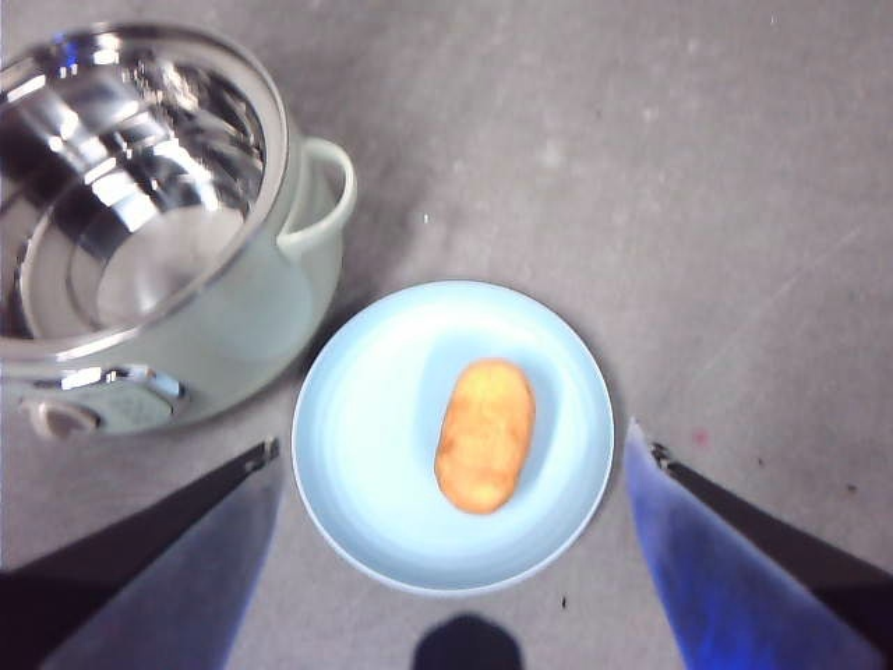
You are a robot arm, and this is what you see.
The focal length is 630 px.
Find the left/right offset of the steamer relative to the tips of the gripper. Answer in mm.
left by 224 mm

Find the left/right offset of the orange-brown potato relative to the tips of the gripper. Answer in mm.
right by 16 mm

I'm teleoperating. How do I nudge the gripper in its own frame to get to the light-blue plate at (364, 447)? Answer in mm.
left by 59 mm, down by 143 mm and forward by 236 mm

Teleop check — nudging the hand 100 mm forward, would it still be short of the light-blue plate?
yes

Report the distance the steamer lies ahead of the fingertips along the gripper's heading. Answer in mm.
352 mm

